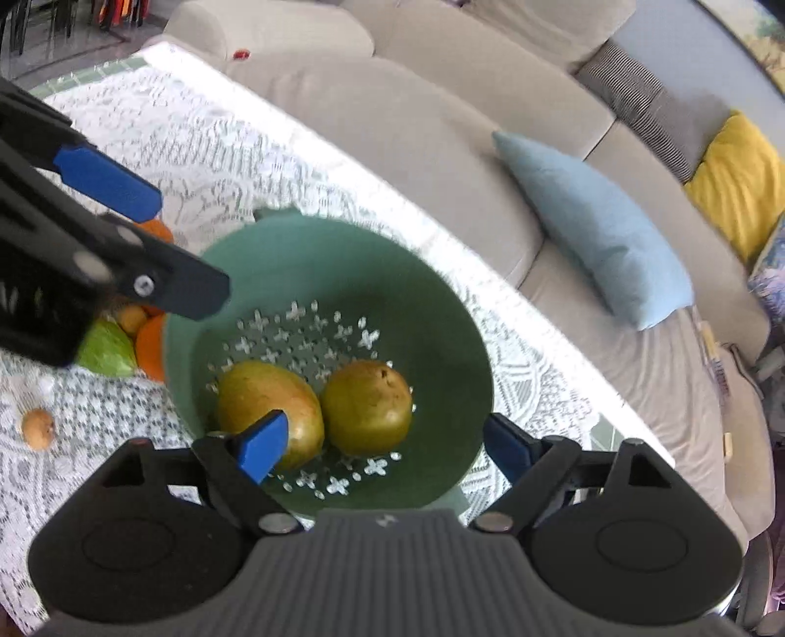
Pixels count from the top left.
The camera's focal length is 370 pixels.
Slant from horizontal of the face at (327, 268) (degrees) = 79 deg
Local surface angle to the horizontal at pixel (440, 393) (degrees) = 74 deg
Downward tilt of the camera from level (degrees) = 46 deg
